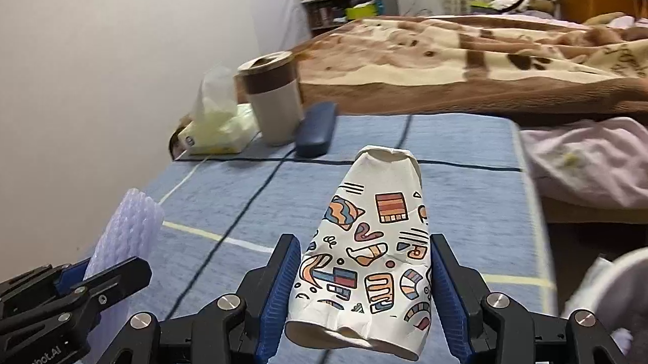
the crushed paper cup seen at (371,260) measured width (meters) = 0.04
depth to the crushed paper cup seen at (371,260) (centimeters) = 10
